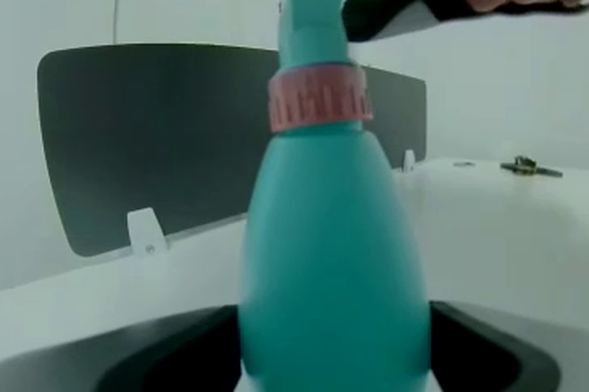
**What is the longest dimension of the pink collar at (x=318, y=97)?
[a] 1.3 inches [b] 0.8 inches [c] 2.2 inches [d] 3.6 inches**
a

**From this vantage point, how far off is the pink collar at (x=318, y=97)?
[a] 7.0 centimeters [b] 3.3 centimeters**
a

